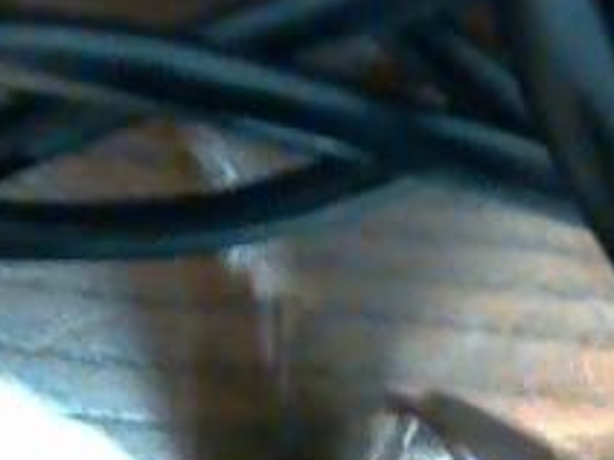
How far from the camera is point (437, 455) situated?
96 mm

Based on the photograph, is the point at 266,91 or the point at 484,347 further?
the point at 484,347

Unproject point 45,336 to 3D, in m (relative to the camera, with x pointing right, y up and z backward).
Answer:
(-0.022, -0.009, -0.077)

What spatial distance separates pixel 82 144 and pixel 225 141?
0.01 meters

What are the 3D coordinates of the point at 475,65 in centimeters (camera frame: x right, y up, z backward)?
(1.2, 1.2, -6.7)

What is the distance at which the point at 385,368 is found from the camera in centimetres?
8.9

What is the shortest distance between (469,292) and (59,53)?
4.4 cm

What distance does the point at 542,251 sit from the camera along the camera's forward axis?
0.280 ft

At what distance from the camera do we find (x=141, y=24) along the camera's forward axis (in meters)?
0.06

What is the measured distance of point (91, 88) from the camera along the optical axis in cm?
6.0

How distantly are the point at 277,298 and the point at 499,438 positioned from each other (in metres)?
0.03

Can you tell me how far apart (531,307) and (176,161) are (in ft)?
0.12

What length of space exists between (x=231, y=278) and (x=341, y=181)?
14mm

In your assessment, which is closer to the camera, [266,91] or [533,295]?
[266,91]

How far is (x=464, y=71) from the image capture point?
0.07 meters

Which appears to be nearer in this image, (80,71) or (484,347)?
(80,71)

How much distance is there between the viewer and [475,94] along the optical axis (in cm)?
6.7

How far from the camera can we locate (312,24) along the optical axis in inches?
2.40

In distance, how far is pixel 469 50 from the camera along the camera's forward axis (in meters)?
0.07

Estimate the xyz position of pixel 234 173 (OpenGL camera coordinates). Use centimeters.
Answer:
(-0.6, 0.4, -7.1)
